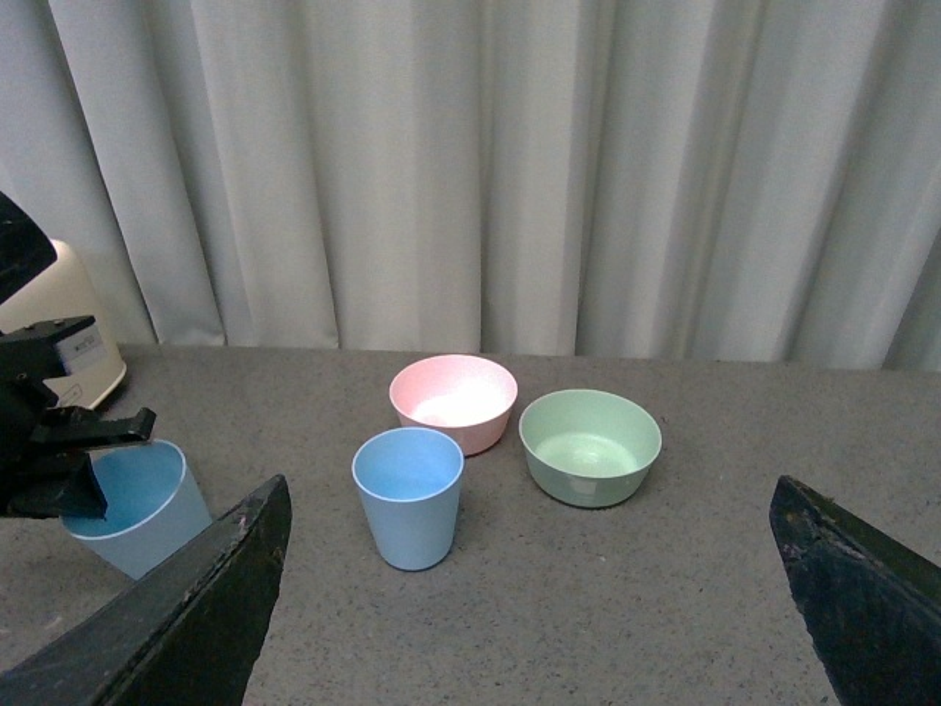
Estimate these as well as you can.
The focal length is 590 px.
Operator: Along the gripper's pointing direction, would the cup at pixel column 409, row 466 lie beyond a 540 mm advance?
Robot: No.
Operator: In the photo, does the cup at pixel column 409, row 466 appear to the left of the hand?
Robot: Yes.
